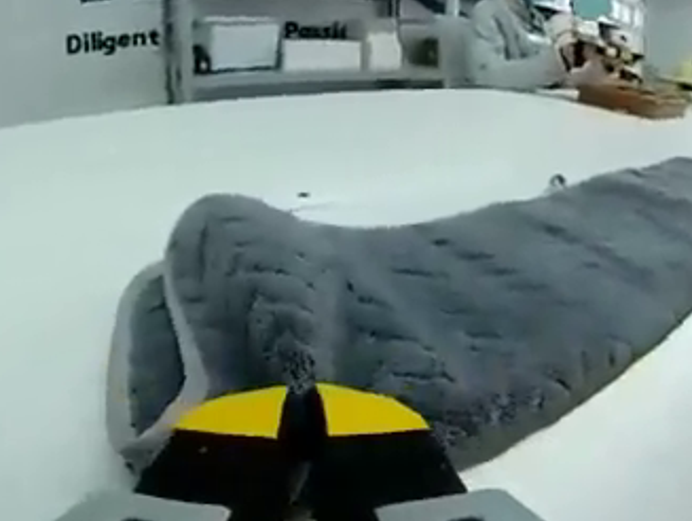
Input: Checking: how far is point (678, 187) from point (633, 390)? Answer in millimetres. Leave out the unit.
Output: 318
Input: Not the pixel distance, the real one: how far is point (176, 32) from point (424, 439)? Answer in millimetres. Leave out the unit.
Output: 2474
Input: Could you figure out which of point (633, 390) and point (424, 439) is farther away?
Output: point (633, 390)
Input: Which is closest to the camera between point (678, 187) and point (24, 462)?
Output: point (24, 462)
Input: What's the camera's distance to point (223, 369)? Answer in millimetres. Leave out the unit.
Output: 141
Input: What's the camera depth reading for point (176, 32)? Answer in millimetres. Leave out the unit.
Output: 2036
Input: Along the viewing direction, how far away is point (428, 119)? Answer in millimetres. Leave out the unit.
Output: 705
